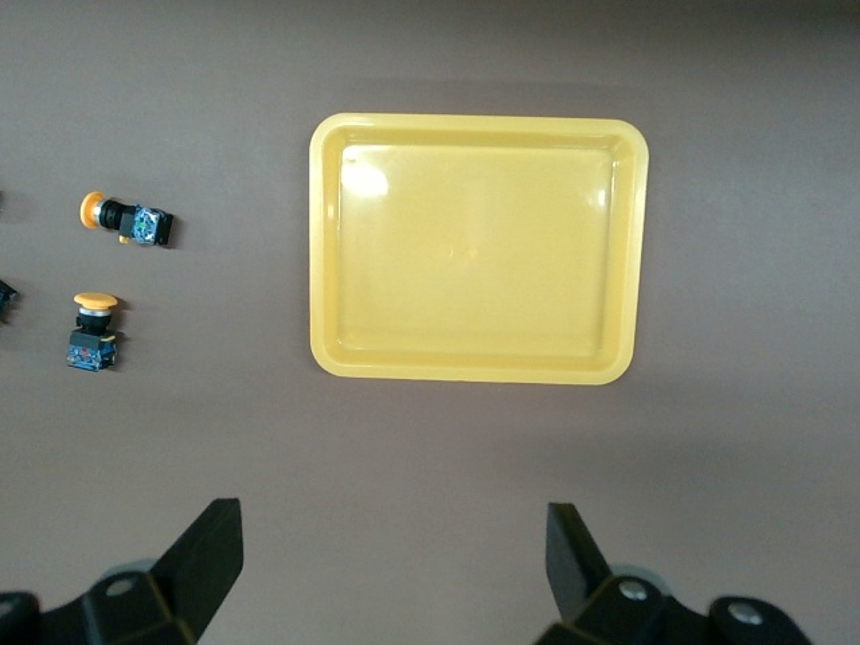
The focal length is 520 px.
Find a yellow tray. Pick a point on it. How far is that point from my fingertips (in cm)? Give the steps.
Where the fingertips would meet: at (399, 513), depth ≈ 16.4 cm
Yellow tray: at (479, 250), depth ≈ 55.0 cm
Forward = object depth − fingertip depth = 55.0 − 16.4 = 38.6 cm
Right of the fingertips ≈ 5.9 cm
Down from the fingertips ≈ -13.8 cm
Straight-line distance = √(forward² + right² + down²) = √(38.6² + 5.9² + (-13.8)²) = 41.4 cm
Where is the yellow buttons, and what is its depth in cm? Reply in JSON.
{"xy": [129, 219], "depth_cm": 53.0}
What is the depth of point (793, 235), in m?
0.539
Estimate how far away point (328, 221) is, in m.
0.533
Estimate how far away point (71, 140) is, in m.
0.548
